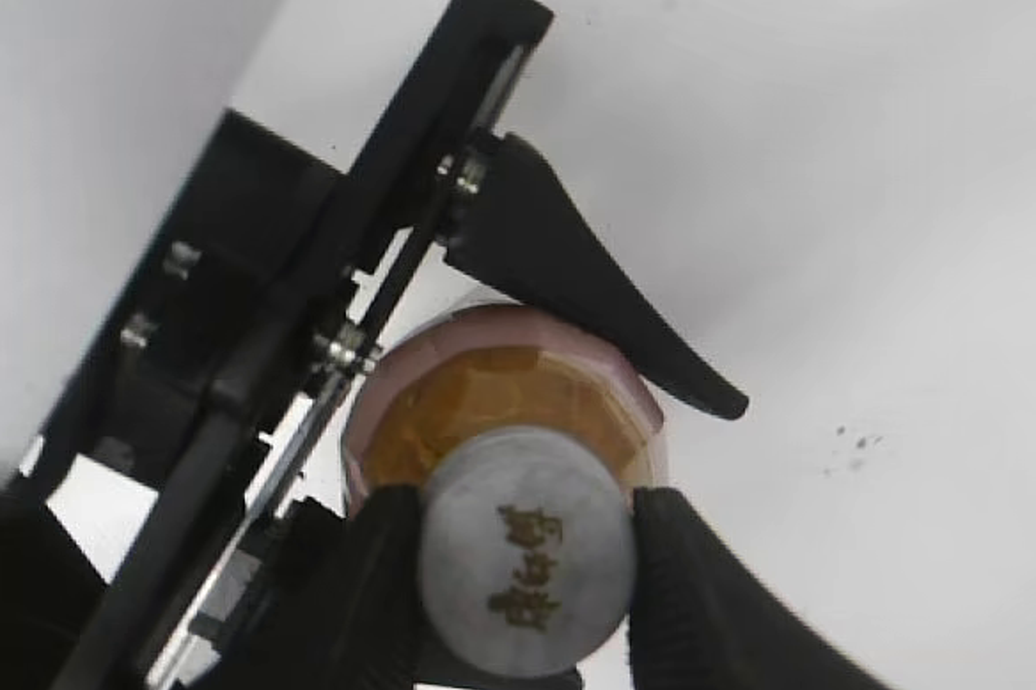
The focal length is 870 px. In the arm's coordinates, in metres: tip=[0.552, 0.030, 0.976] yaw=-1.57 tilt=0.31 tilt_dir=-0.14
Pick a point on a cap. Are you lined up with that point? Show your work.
Cap: at (527, 579)
Where the gripper would land: (530, 558)
Offset right in the picture ≈ -0.002 m
Offset up in the picture ≈ 0.003 m
Picture right, in the arm's axes = (cos(yaw), sin(yaw)) = (cos(-1.57), sin(-1.57)) = (0.001, -1.000)
Picture up, in the arm's axes = (-sin(yaw), cos(yaw)) = (1.000, 0.001)
Move = offset right · picture right + offset up · picture up = -0.002 · (0.001, -1.000) + 0.003 · (1.000, 0.001) = (0.003, 0.002) m
Target = tip + move = (0.552, 0.030) + (0.003, 0.002) = (0.555, 0.032) m
Distance to move = √(0.003² + 0.002²) = 0.004 m
Lined up (within 0.02 m)? 0.004 < 0.02, so yes
